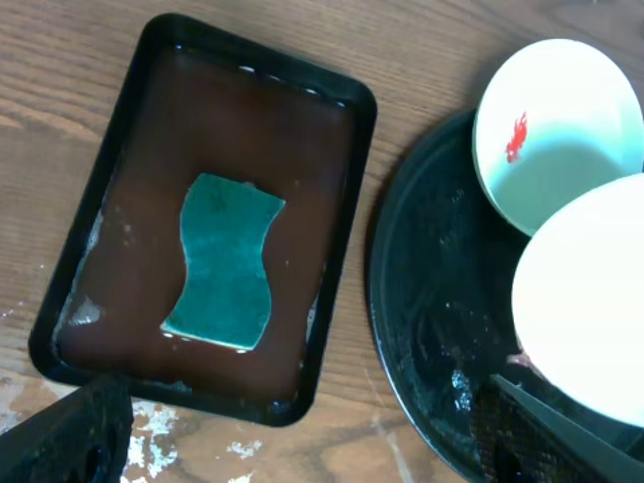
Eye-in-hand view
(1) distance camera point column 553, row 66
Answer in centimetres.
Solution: The range from the camera to point column 553, row 66 is 42.5 cm.
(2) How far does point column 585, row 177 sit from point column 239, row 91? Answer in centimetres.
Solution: The segment joining point column 239, row 91 and point column 585, row 177 has a length of 34.1 cm.
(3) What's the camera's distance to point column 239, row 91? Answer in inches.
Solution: In camera coordinates, point column 239, row 91 has a depth of 14.0 in.
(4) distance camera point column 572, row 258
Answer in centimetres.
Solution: Point column 572, row 258 has a depth from the camera of 30.3 cm.
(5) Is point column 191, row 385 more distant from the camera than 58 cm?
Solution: no
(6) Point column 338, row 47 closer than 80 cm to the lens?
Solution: yes
